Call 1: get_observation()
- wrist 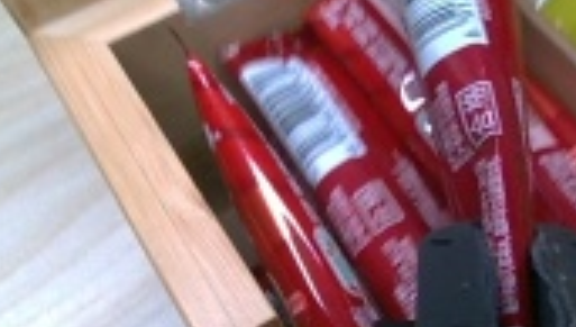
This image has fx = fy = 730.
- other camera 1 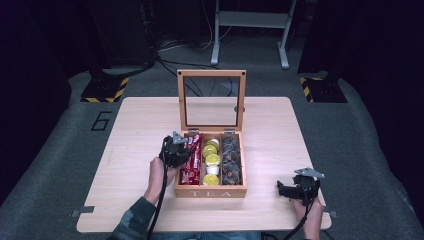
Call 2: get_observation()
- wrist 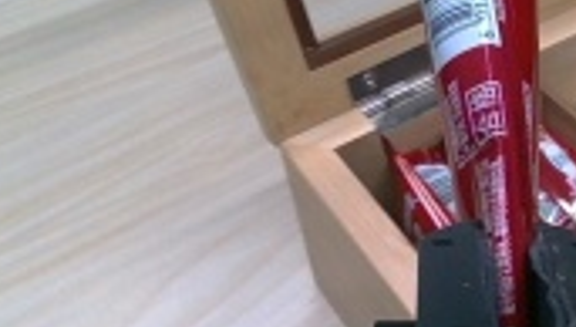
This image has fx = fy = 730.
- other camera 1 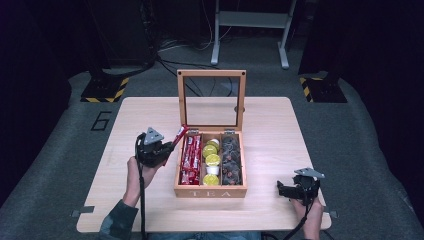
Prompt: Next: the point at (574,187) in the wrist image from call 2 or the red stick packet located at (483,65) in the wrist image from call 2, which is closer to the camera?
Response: the red stick packet located at (483,65) in the wrist image from call 2

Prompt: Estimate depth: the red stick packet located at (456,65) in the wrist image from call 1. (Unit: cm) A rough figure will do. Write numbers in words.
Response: ten centimetres

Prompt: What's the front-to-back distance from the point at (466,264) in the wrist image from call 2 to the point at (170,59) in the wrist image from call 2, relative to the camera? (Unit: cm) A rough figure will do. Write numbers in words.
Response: thirty centimetres

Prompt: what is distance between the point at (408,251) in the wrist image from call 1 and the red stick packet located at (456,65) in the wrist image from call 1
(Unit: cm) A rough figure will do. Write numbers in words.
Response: three centimetres

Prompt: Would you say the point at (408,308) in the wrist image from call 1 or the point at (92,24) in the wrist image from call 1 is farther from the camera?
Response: the point at (92,24) in the wrist image from call 1

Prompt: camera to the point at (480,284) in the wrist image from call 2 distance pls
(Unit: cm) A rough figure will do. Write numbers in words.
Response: eight centimetres

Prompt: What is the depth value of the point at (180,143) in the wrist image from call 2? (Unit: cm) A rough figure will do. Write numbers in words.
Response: thirty-four centimetres

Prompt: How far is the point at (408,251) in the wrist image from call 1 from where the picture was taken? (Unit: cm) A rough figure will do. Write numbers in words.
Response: ten centimetres

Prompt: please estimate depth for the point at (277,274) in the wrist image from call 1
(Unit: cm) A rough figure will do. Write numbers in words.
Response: eleven centimetres

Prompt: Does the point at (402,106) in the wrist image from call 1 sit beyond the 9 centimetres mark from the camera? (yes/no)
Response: yes

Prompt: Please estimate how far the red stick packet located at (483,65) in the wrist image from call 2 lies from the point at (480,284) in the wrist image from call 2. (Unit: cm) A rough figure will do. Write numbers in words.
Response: four centimetres

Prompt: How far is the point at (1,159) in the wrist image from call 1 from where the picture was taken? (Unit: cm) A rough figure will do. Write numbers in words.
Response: twenty-four centimetres

